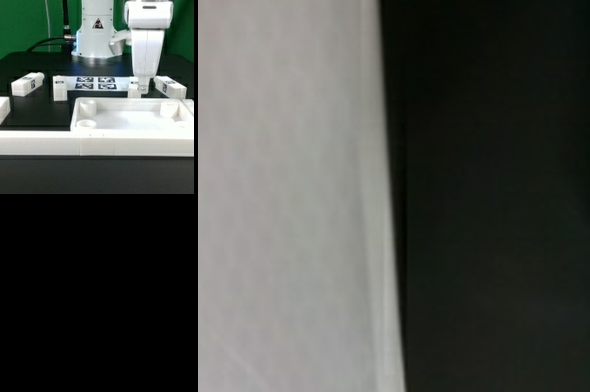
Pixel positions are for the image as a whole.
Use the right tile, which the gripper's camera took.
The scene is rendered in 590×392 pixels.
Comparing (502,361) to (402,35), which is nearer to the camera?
(402,35)

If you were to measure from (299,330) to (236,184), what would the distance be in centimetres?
3.3

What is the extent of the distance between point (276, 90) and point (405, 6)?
3.9cm

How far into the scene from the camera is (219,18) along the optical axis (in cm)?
12.4

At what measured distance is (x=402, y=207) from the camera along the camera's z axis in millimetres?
140

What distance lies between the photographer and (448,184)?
0.140 m

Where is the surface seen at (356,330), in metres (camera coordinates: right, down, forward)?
(-0.012, 0.025, 0.145)

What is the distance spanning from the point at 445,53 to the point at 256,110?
56 millimetres

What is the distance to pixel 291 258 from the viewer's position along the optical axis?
0.454 ft

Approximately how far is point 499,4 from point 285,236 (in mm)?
74

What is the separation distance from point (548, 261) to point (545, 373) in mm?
23

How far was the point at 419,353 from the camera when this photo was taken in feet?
0.489

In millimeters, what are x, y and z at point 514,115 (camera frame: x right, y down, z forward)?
(36, -13, 139)

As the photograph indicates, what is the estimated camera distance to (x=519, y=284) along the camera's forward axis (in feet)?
0.488

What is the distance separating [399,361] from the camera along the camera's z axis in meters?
0.149

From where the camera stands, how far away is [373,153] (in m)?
0.136

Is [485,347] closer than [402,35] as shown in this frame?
No

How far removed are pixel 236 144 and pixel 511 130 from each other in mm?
82

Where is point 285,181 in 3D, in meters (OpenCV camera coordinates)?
(-0.033, -0.002, 0.134)

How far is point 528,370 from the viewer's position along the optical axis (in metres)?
0.154
